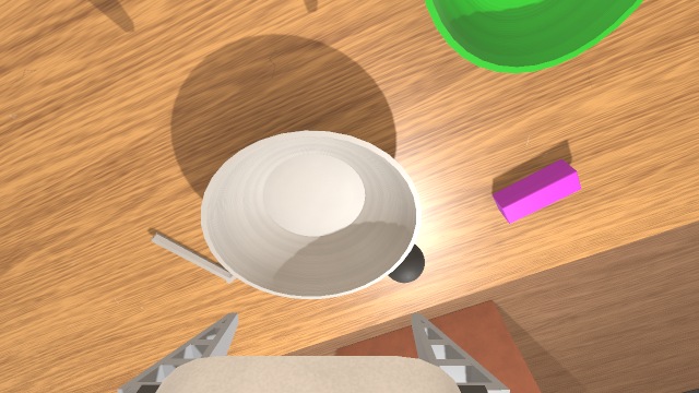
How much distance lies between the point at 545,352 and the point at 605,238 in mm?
1780

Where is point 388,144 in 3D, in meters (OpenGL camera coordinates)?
(0.024, 0.033, -0.204)

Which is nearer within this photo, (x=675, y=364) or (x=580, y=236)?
(x=580, y=236)

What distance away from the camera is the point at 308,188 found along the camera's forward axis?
0.21 metres

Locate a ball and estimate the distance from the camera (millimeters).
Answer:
(410, 266), 229 millimeters

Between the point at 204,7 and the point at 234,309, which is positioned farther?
the point at 234,309

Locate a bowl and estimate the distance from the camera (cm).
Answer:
(310, 214), 22.6 cm

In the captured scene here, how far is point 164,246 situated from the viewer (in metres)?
0.23

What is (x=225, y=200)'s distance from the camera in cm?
19.1

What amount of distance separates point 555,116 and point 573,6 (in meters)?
0.07

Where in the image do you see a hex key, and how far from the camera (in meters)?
[192, 257], 0.238 meters

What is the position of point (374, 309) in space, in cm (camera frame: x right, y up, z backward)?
(2.3, -10.5, -30.3)

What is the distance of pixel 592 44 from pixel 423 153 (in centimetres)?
9.8

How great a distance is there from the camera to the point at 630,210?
0.841 feet

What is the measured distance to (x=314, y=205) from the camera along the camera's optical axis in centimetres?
22.2

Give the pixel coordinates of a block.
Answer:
[537,190]

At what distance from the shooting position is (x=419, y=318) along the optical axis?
13.3cm

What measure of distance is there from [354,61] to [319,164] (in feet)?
0.21

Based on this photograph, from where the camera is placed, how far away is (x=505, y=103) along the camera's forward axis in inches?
7.67

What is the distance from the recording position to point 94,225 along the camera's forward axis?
22.1cm

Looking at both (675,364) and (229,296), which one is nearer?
(229,296)
